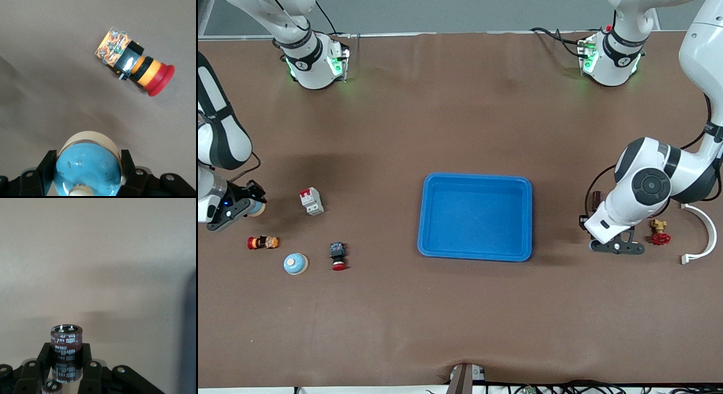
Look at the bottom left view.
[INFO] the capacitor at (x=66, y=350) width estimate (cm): 2.7
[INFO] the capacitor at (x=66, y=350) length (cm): 5.0
